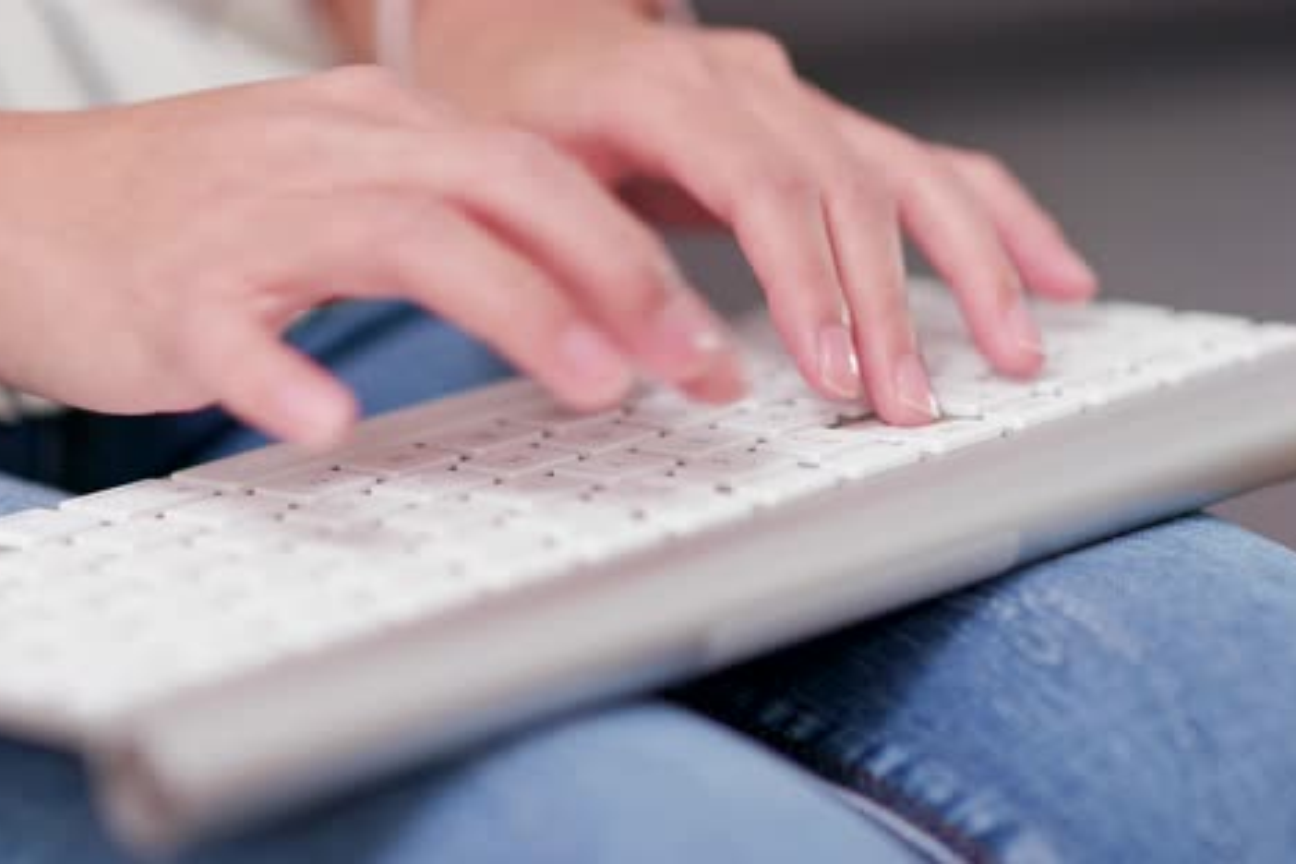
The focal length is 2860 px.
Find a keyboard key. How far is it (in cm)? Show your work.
Location: (137, 499)
Endpoints: (62, 508), (209, 491)
Size in pixels = sqrt((209 - 62)^2 + (508 - 491)^2) = 148 px
True size ≈ 2.5 cm
Distance from the camera = focal length * true size / size in pixels = 2860 * 2.5 / 148 = 48.3 cm
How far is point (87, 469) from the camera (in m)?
0.641
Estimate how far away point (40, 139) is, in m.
0.502
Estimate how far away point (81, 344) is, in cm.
47.8
